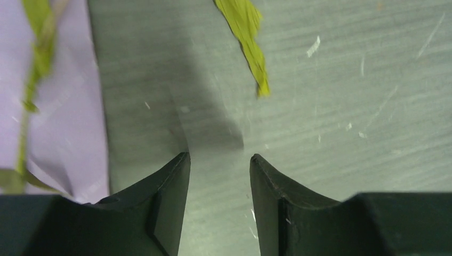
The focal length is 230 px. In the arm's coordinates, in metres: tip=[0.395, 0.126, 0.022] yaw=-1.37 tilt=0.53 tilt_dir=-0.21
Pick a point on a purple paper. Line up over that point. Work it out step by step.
Purple paper: at (68, 157)
Spot straight below the gripper: (215, 152)
Error right in the image ≈ -0.088 m
Error up in the image ≈ 0.010 m, after correcting for the viewing angle (in raw pixels, the point is below the landing spot)
Image right, in the arm's axes = (cos(yaw), sin(yaw)) = (cos(-1.37), sin(-1.37)) = (0.199, -0.980)
Image up, in the arm's axes = (-sin(yaw), cos(yaw)) = (0.980, 0.199)
Move = error right × image right + error up × image up = -0.088 × (0.199, -0.980) + 0.010 × (0.980, 0.199) = (-0.008, 0.088) m
New position = tip + move = (0.395, 0.126) + (-0.008, 0.088) = (0.387, 0.214) m
Distance to move = √((-0.008)² + 0.088²) = 0.088 m
Lined up already (within 0.02 m)? 0.088 ≥ 0.02, so no
